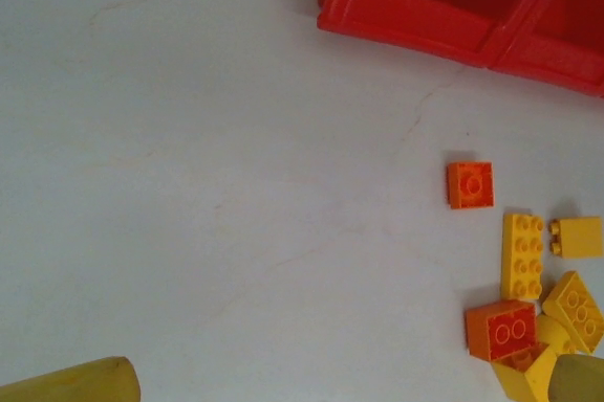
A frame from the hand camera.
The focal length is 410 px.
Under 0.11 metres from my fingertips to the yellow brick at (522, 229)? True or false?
false
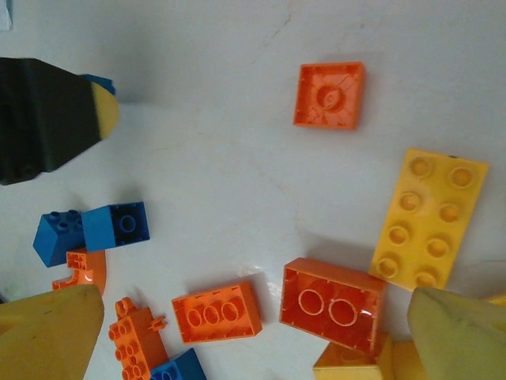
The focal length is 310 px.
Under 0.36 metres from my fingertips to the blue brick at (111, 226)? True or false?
true
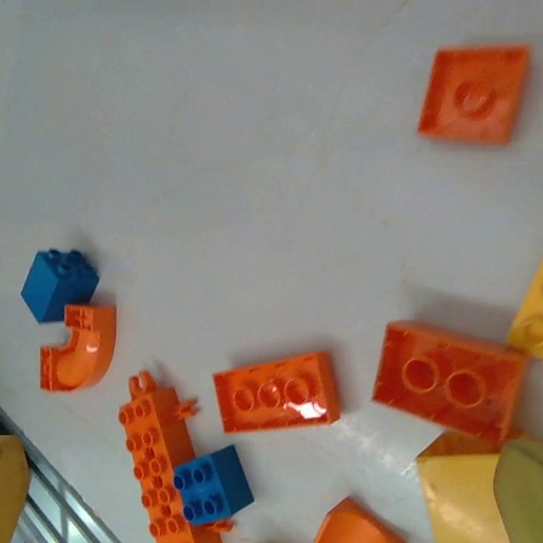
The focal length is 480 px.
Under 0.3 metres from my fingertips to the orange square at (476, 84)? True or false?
true
